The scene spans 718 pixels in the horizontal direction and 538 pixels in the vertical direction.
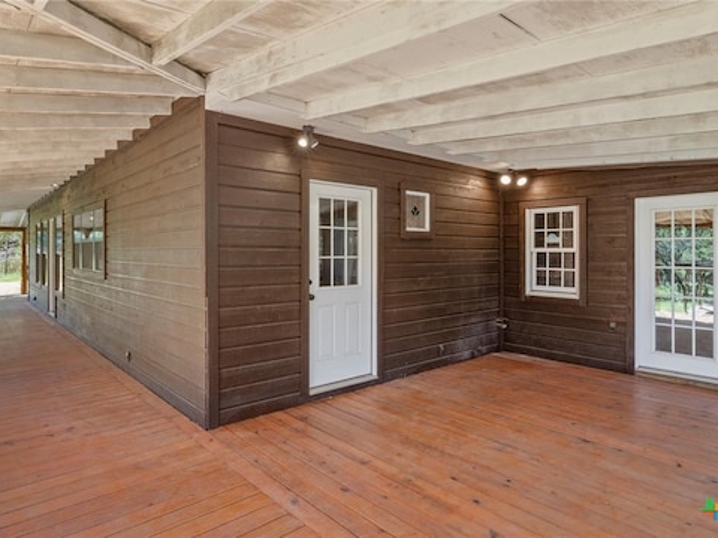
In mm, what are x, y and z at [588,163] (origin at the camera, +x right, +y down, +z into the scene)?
(2392, -1102, 5037)

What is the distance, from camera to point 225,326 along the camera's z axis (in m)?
3.55

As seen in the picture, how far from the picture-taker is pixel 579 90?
2.99 meters

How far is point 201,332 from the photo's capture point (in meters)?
3.51

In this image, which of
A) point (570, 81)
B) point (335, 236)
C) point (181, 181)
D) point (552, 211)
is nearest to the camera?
point (570, 81)

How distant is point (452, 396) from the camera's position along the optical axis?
4.34 m

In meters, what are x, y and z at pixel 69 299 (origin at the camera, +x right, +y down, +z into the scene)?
(-4.65, 0.49, 7.37)

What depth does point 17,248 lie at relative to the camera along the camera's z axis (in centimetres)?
2387

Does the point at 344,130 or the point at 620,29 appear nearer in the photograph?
the point at 620,29

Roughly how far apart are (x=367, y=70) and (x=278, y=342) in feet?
7.26

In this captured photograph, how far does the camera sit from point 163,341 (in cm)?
412

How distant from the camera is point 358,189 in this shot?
462 cm

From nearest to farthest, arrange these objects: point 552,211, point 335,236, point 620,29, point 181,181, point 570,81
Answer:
1. point 620,29
2. point 570,81
3. point 181,181
4. point 335,236
5. point 552,211

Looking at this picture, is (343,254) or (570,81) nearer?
(570,81)

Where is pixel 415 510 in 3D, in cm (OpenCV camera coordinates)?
(28, 124, 242)

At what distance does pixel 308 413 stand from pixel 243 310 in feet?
3.31

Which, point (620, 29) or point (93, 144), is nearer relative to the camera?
point (620, 29)

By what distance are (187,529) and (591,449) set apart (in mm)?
2574

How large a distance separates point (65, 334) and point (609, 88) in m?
7.77

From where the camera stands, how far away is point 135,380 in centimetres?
463

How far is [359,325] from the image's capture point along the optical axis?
466 cm

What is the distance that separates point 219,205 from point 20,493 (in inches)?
84.1

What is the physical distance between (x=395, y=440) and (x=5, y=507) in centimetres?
229
